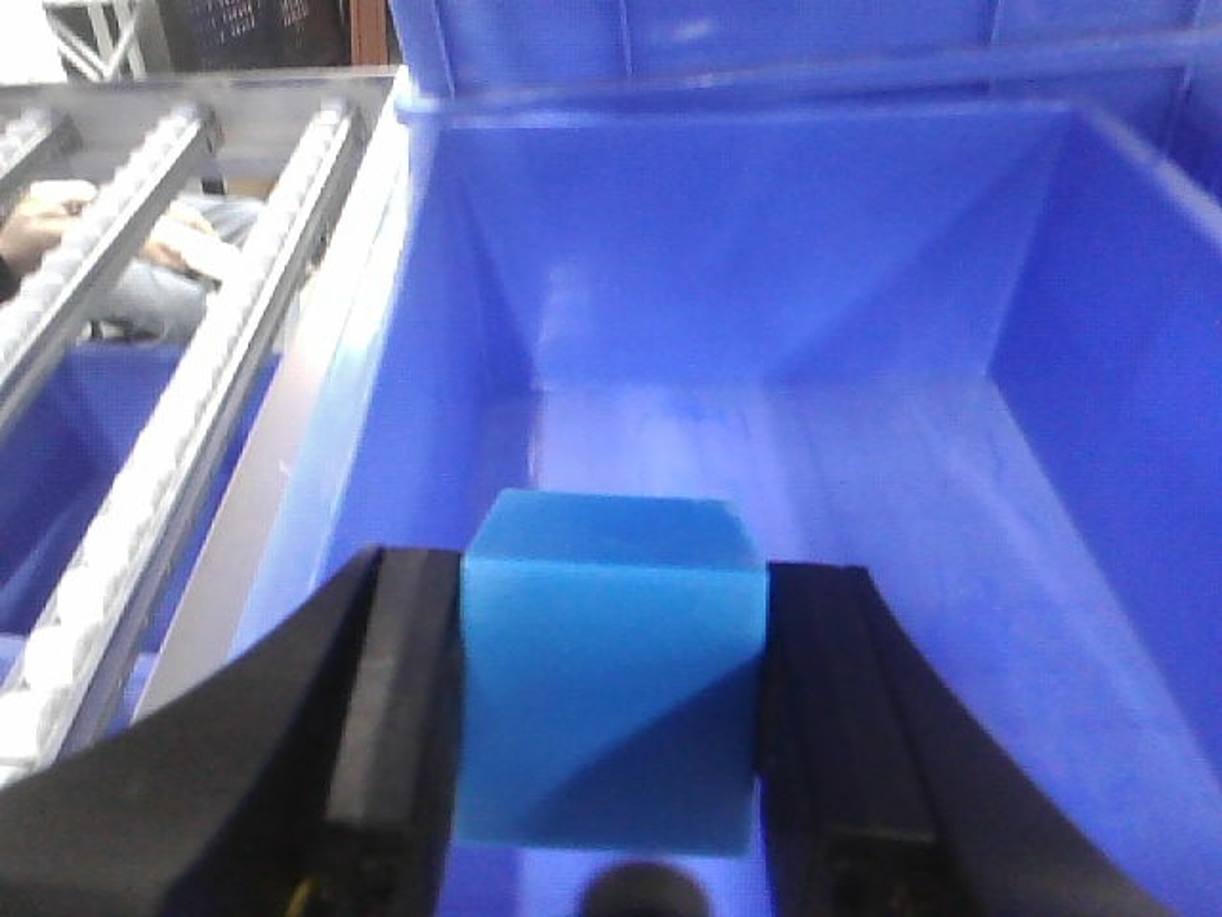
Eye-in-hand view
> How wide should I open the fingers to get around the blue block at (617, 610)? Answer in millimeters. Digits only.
32
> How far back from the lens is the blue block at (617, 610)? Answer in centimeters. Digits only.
10.3
